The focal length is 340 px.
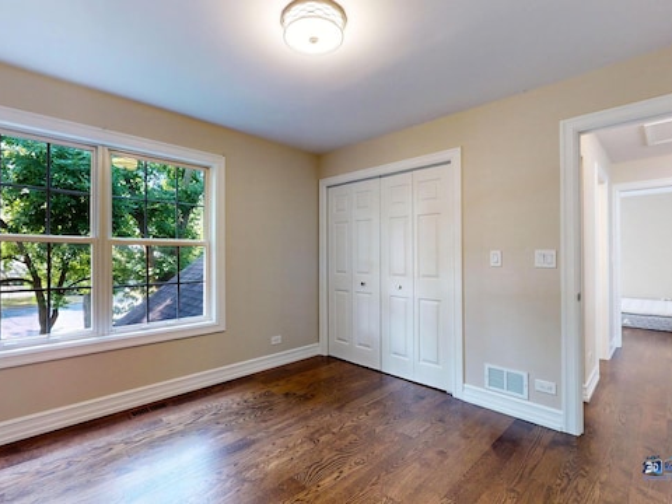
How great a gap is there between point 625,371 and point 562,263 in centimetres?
214

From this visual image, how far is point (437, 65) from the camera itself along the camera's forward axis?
2.23 metres

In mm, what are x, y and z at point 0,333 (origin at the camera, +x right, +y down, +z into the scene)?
(-2226, 541, 2105)

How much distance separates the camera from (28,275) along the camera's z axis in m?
2.20

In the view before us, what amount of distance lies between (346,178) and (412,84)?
4.87 feet

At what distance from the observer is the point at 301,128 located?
10.7 ft

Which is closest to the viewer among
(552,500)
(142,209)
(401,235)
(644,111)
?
(552,500)

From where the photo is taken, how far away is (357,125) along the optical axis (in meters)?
3.22

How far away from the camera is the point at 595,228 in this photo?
3.45m

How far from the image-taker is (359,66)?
221cm

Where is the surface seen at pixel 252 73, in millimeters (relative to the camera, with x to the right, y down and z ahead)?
(-566, -1191, 2245)

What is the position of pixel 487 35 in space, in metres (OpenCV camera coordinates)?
(0.82, -1.19, 1.95)

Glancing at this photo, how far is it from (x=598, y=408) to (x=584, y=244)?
1286mm

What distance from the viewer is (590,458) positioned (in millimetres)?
2143

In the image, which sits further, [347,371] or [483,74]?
[347,371]

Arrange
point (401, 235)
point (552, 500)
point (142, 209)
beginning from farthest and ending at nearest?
point (401, 235) > point (142, 209) > point (552, 500)

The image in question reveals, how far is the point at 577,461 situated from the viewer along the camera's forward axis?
2.11 m

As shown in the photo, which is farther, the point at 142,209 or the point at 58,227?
the point at 142,209

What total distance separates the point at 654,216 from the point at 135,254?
8.50 meters

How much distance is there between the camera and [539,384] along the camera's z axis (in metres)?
2.59

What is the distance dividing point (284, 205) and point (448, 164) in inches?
67.5

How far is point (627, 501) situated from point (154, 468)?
2.45 metres

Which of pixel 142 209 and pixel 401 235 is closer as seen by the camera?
pixel 142 209
